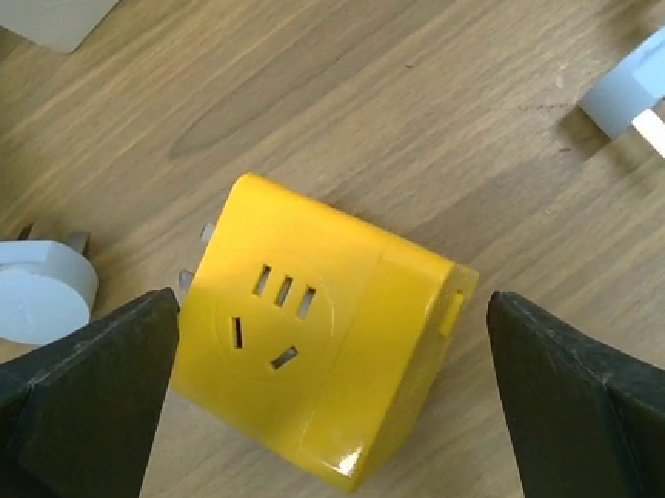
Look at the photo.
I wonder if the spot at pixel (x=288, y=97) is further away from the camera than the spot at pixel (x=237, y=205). yes
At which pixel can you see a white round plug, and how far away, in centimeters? (x=37, y=289), 18.6 centimetres
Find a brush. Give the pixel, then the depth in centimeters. not visible
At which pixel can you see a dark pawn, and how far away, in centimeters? dark pawn not visible
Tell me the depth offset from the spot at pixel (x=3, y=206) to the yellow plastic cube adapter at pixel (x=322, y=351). roughly -8.5 centimetres
